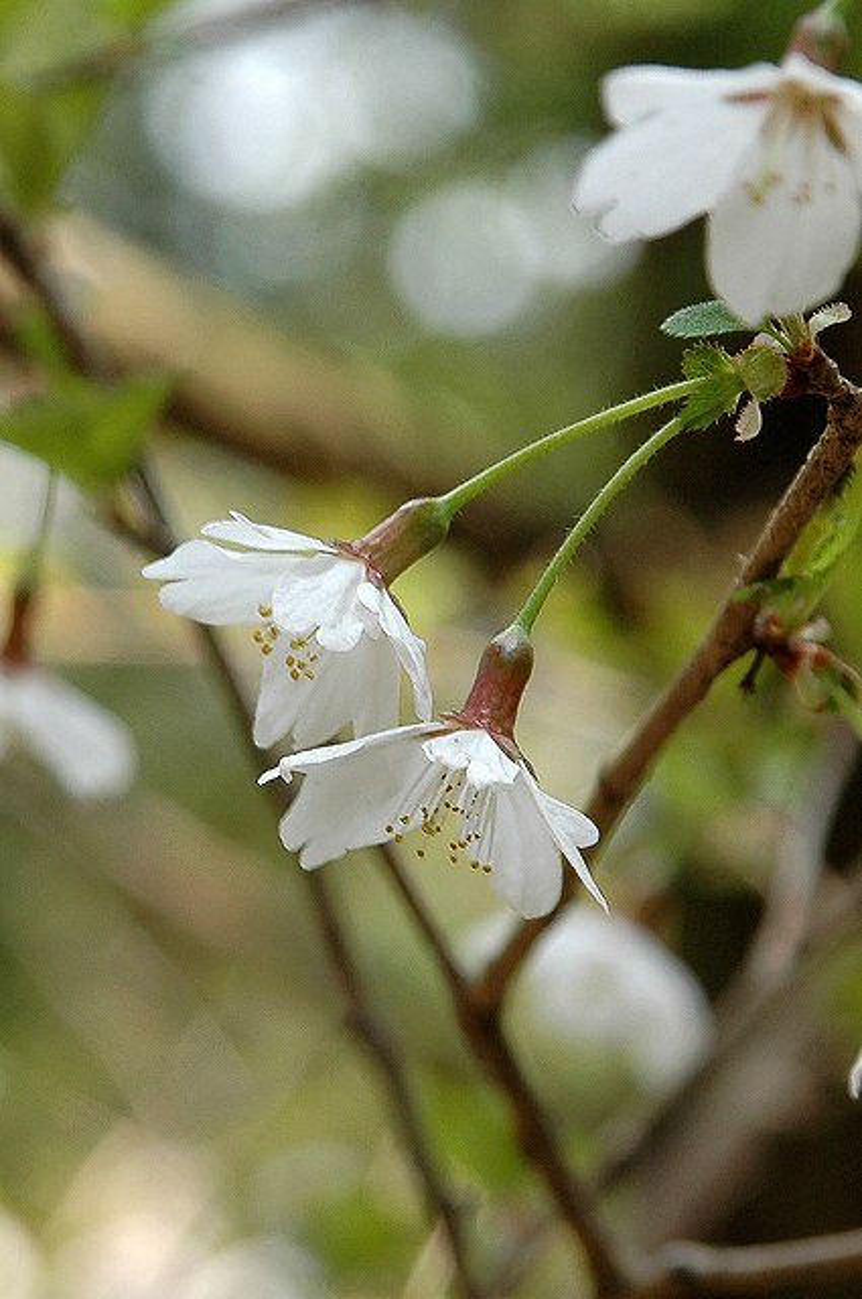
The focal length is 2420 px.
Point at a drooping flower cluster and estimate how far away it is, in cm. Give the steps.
Pixel: (360, 693)
Edges: (213, 526), (603, 904)
Size in the image = √((603 - 213)² + (904 - 526)²) = 543 px
Real size ≈ 3.6 cm
Distance from the camera = focal length × real size / size in the image = 2420 × 3.6 / 543 = 16.0 cm
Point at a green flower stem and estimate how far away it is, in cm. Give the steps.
Pixel: (562, 439)
Edges: (437, 502), (702, 378)
Size in the image = √((702 - 437)² + (502 - 378)²) = 293 px
Real size ≈ 1.9 cm
Distance from the camera = focal length × real size / size in the image = 2420 × 1.9 / 293 = 15.7 cm
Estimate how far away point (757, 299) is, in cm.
13.9
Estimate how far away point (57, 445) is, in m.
0.190
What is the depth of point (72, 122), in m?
0.232
